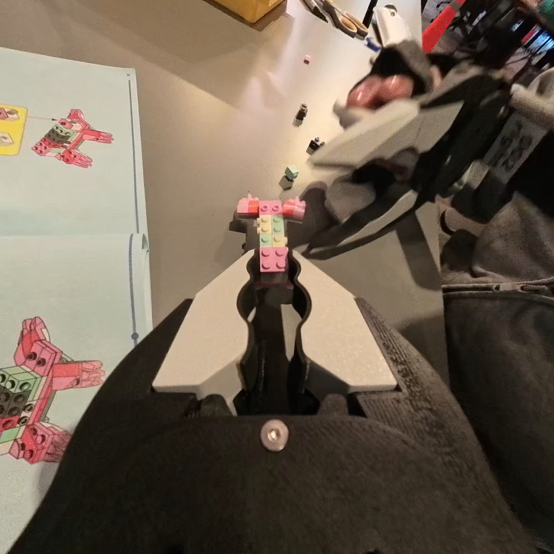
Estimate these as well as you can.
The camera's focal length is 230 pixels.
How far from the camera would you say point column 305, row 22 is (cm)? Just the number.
41.7

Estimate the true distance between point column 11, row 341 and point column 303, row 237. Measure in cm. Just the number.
18.2

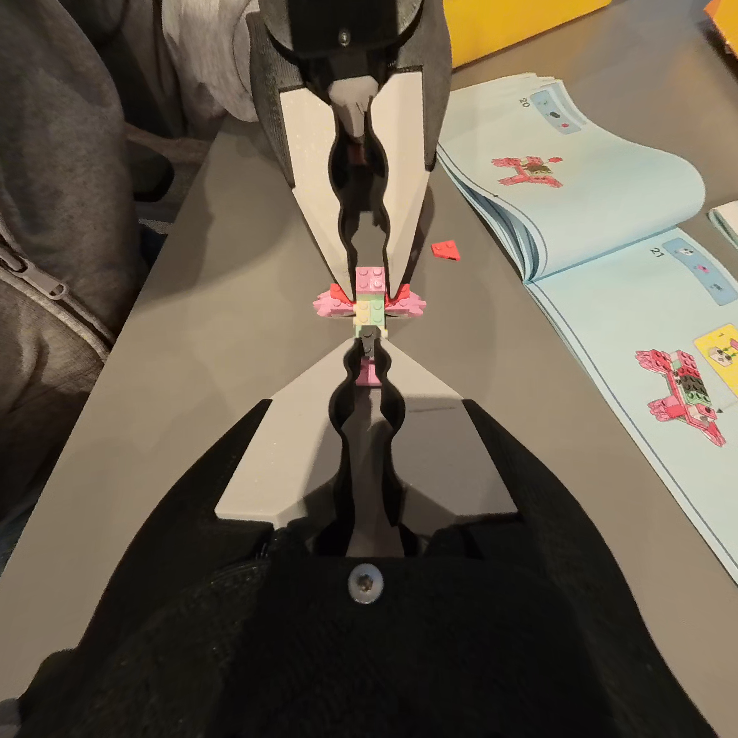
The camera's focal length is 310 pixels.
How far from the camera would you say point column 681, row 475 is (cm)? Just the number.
16.6

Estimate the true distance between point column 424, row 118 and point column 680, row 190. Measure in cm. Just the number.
18.0

